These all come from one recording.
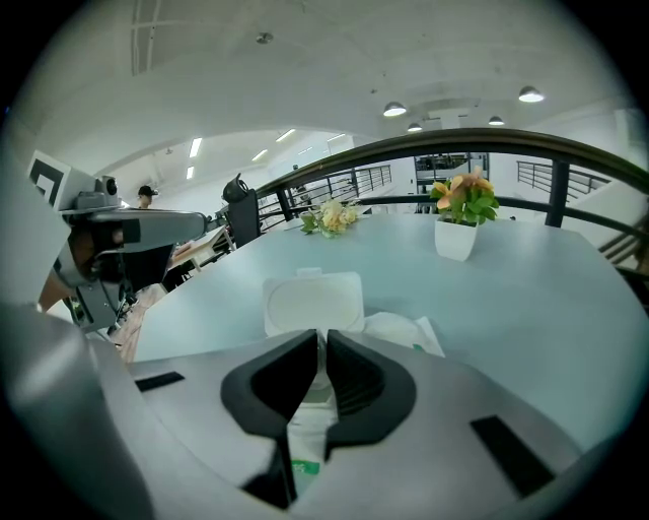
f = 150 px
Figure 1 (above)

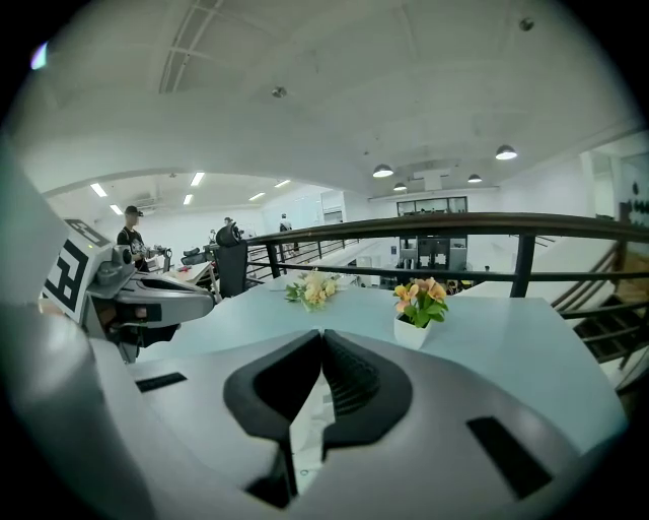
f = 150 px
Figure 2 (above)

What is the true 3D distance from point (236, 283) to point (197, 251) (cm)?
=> Approximately 249.6cm.
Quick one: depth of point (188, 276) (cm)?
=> Approximately 125.9cm.
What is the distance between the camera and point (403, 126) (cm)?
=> Approximately 282.6cm.
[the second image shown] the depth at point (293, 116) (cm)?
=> Approximately 246.7cm.
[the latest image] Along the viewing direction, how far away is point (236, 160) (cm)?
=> Approximately 207.7cm.
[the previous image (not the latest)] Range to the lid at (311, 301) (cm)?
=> Approximately 12.2cm.
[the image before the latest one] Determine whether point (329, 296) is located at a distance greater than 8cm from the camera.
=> Yep.
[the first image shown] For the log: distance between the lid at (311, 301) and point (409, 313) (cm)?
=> Approximately 12.0cm.
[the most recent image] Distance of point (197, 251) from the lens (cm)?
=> Approximately 257.0cm.
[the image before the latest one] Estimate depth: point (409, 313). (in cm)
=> Approximately 16.2cm.
